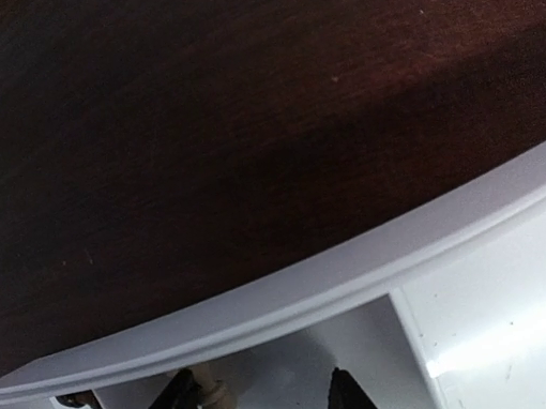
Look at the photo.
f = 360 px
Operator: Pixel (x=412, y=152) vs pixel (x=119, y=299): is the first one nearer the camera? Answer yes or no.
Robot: yes
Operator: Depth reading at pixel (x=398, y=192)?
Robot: 9.1 cm
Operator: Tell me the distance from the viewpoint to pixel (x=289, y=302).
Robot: 6.1 cm
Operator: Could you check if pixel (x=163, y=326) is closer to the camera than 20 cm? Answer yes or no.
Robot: yes
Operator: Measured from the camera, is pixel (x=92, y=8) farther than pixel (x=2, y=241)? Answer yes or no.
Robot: no
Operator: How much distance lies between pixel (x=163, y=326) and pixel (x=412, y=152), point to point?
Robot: 8.3 cm
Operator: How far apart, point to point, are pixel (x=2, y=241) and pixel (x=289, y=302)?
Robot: 14.4 cm
